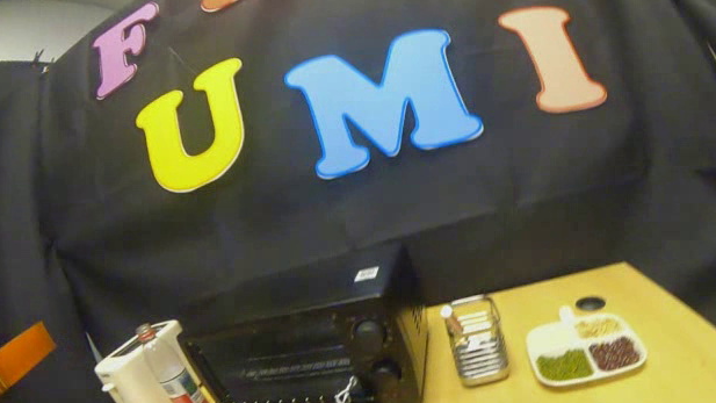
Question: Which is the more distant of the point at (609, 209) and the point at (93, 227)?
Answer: point at (93, 227)

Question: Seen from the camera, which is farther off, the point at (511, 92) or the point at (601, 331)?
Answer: point at (511, 92)

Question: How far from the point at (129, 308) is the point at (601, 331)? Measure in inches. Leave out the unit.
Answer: 43.7

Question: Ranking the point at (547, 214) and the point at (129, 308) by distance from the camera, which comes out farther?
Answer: point at (129, 308)

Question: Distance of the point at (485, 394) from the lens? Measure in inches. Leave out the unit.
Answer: 15.3

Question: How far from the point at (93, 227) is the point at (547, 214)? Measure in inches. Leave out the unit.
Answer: 44.0

